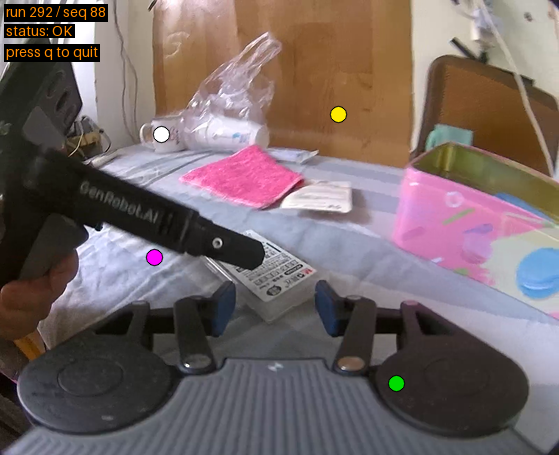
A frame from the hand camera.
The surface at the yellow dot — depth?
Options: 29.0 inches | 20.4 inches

20.4 inches

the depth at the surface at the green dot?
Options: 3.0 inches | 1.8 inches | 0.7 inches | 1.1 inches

1.8 inches

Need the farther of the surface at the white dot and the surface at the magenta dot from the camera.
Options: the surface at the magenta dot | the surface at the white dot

the surface at the white dot

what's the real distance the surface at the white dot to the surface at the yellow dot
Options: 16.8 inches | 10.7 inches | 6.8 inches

16.8 inches

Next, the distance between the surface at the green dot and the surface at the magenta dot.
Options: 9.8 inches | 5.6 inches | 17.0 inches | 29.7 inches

9.8 inches

